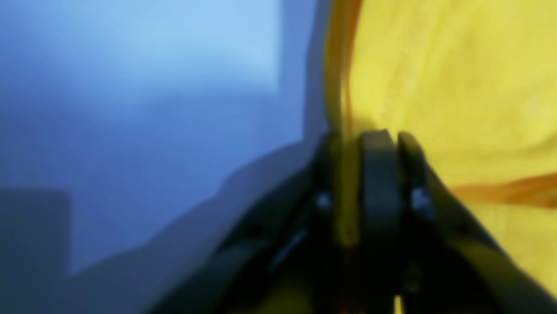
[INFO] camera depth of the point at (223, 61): 12.6 centimeters
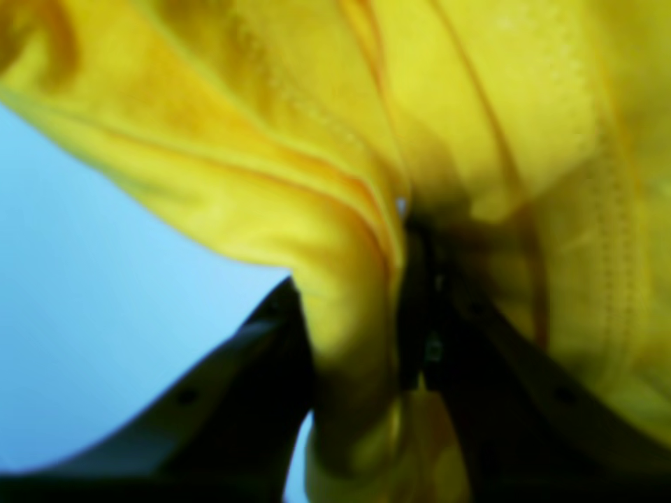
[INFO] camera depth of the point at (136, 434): 5.6 centimeters
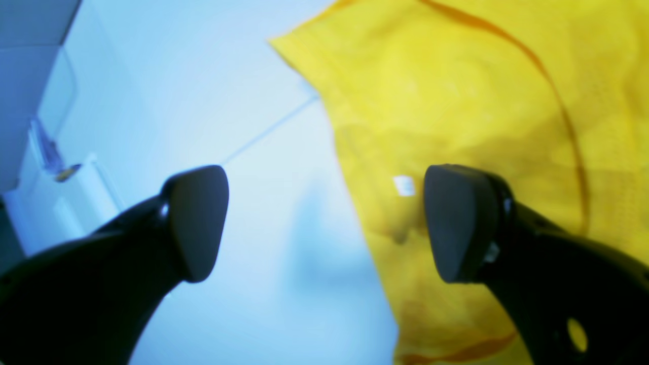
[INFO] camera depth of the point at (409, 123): 14.9 centimeters
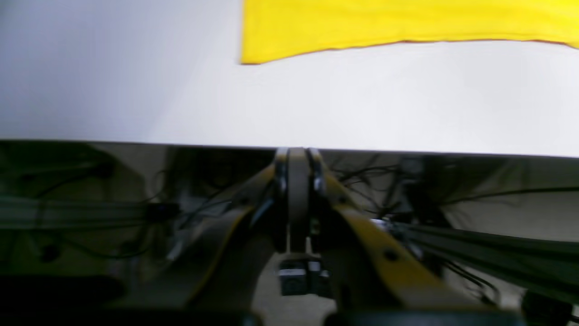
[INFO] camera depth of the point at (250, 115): 20.7 centimeters
